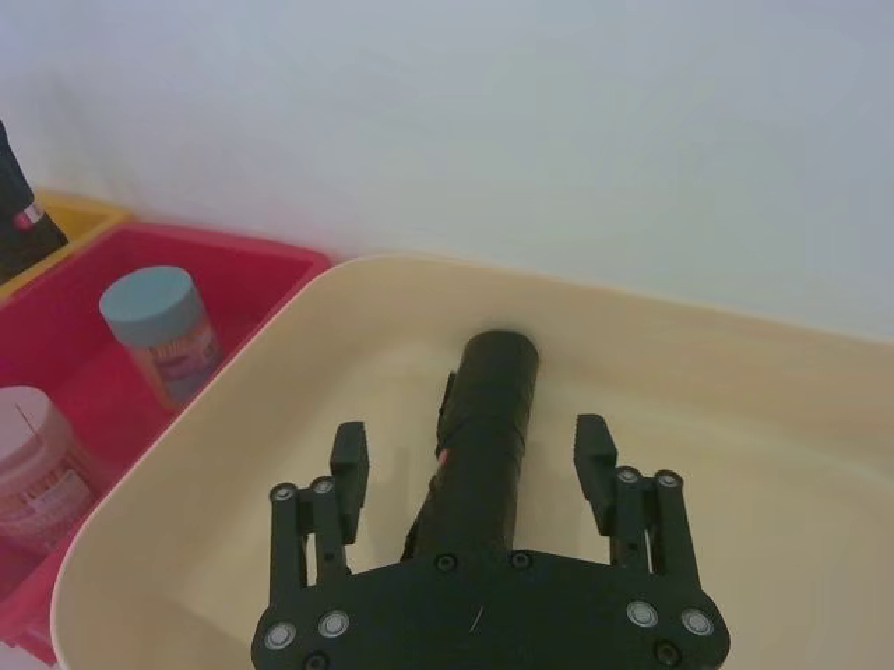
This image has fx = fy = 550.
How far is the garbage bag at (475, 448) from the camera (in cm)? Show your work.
Real size: about 4.2 cm
Endpoints: (438, 440), (521, 459)
Apparent size = sqrt((521 - 438)^2 + (459 - 440)^2) = 85 px
Distance from the camera = focal length * real size / apparent size = 550 * 4.2 / 85 = 27.2 cm
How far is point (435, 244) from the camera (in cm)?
33.5
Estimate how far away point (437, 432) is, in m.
0.299
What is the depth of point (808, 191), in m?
0.227
